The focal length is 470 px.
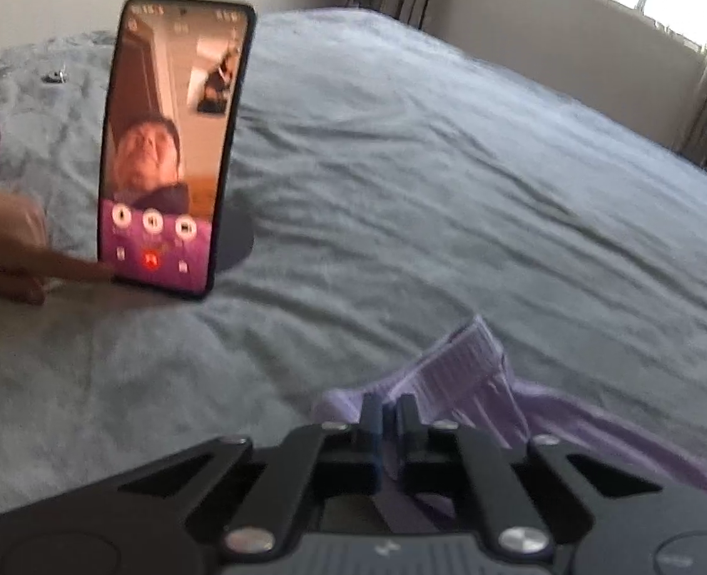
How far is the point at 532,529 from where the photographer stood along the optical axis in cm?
5.9

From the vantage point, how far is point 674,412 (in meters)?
0.25

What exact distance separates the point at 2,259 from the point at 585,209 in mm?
540

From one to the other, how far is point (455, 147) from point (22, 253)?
0.46 metres

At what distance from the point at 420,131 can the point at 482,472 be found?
506 millimetres

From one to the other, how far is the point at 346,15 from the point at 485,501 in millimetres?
1457

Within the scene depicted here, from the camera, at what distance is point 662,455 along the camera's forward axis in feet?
0.67

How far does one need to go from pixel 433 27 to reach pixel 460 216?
222.2cm

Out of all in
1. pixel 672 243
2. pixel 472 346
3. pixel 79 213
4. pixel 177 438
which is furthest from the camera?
pixel 672 243

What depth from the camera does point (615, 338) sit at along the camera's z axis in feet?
0.98

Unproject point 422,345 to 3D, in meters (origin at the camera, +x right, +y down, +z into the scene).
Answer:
(0.036, 0.031, 0.242)

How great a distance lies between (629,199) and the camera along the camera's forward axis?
580 mm

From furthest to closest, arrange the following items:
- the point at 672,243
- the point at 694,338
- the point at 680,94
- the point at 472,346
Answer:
the point at 680,94 → the point at 672,243 → the point at 694,338 → the point at 472,346

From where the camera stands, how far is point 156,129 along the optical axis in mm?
208

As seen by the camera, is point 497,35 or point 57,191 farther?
point 497,35

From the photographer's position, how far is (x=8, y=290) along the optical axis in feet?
0.61

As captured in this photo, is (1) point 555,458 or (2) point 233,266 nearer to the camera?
(1) point 555,458

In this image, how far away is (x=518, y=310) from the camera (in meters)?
0.30

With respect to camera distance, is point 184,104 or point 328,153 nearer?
point 184,104

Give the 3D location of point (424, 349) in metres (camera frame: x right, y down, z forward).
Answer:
(0.037, 0.032, 0.240)

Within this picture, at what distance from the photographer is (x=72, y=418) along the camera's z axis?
15.7 centimetres

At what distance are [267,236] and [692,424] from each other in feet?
1.01

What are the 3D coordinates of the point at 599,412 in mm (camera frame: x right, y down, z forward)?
(131, 67, 220)
